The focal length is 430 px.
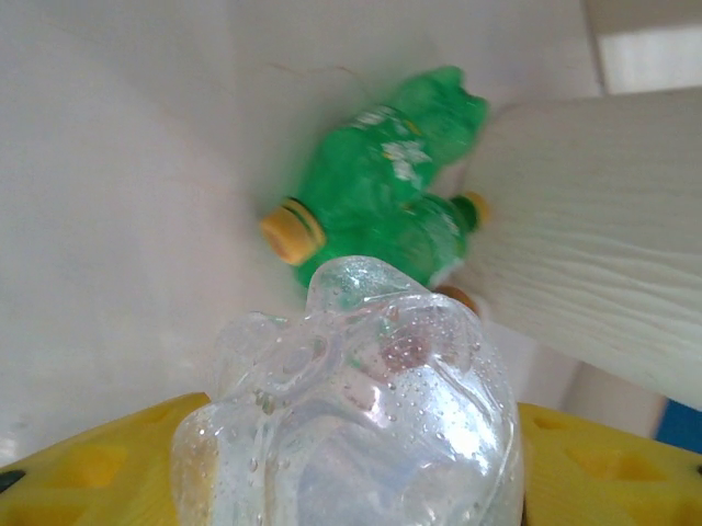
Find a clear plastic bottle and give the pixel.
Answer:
(351, 416)

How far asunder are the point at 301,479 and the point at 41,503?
0.113 ft

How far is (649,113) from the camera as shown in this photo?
28.8cm

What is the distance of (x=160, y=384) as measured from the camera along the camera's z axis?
0.225 m

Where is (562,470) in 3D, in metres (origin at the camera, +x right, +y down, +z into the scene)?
(0.031, 0.030, 0.062)

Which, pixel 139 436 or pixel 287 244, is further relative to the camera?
pixel 287 244

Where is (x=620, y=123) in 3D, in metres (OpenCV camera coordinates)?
(0.187, -0.097, 0.297)

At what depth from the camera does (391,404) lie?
0.069 m

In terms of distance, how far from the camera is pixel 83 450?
2.72 inches

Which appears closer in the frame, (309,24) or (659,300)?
(309,24)

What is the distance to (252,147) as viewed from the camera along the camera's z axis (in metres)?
0.231

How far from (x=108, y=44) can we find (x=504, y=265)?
11.59 inches

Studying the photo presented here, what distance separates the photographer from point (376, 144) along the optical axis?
0.224 meters

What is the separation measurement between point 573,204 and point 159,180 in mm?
263

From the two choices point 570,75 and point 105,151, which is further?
point 570,75

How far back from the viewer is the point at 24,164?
16.7cm

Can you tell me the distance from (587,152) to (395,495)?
30.8 cm

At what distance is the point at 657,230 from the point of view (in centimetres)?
25.9
